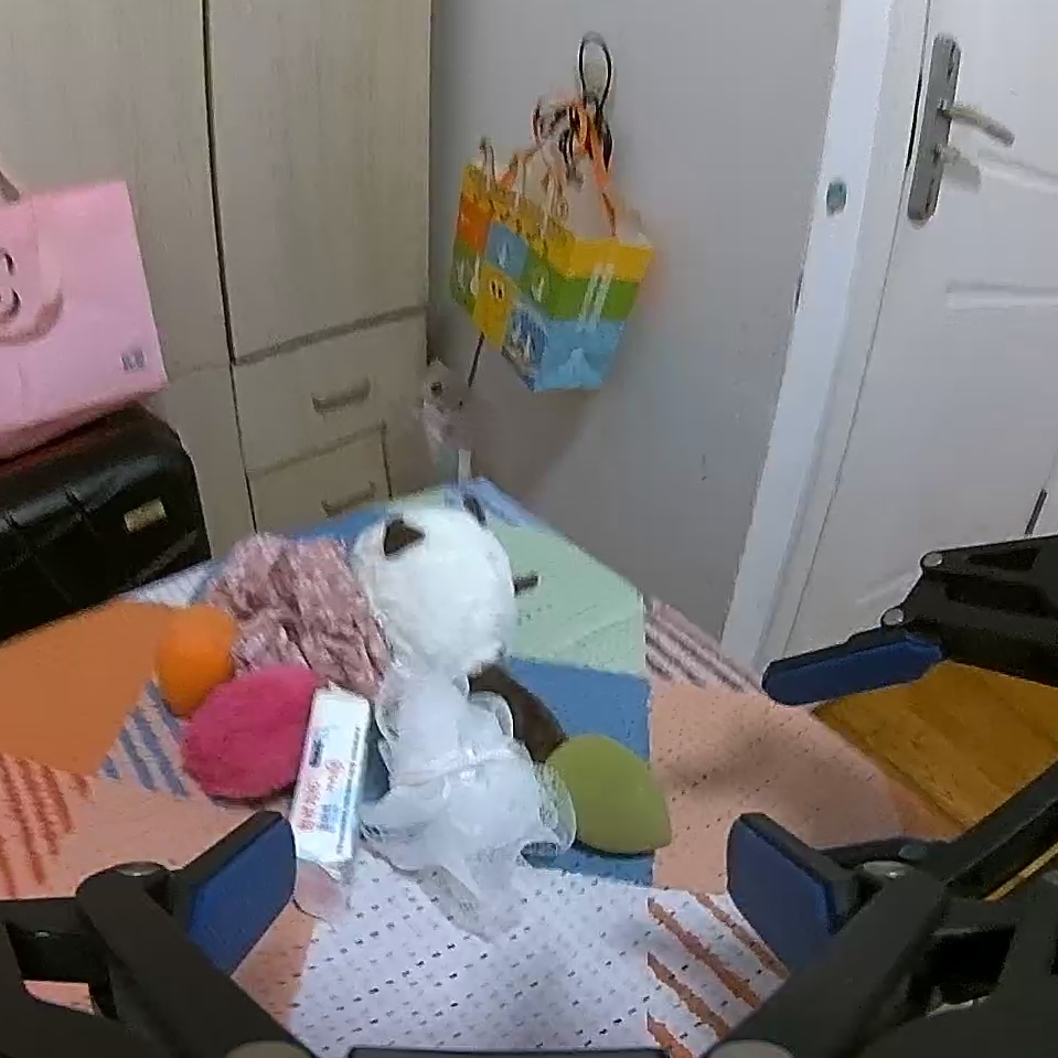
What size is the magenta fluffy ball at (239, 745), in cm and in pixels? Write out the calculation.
Actual size ≈ 5.6 cm
Edge pixels: (227, 802), (258, 666)
Apparent size = √((258 − 227)² + (802 − 666)²) = 139 px
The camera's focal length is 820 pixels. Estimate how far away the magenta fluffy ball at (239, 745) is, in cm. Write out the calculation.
Distance from the camera = focal length × actual size ÷ apparent size = 820 × 5.6 ÷ 139 = 33.0 cm
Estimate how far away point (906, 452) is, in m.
0.977
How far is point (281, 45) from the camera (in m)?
0.816
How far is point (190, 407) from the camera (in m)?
1.031
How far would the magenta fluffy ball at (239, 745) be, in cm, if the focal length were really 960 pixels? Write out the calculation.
Distance from the camera = focal length × actual size ÷ apparent size = 960 × 5.6 ÷ 139 = 38.7 cm
